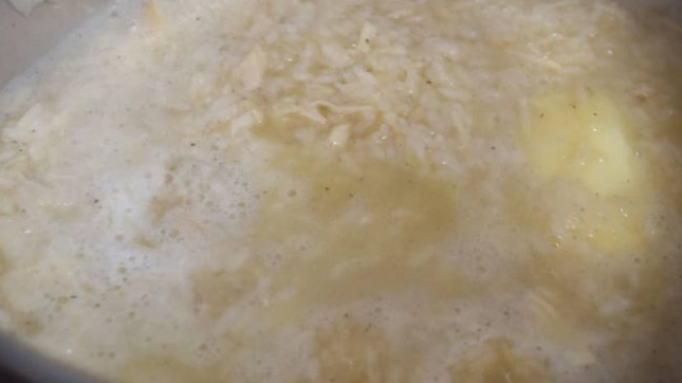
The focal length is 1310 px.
- Please determine how far apart the point at (510,303) and the melting butter pat located at (581,143) are.
- approx. 1.6 inches
- The melting butter pat is less than 20 inches from camera, true?
- yes
- Can you tell if the point at (222,77) is more than 20 inches away from the camera?
- no
- Identify the one closer to the camera: the point at (510,303) or the point at (348,2).
- the point at (510,303)
- So how far away from us is the point at (92,32) in this picture?
- approx. 11.1 inches
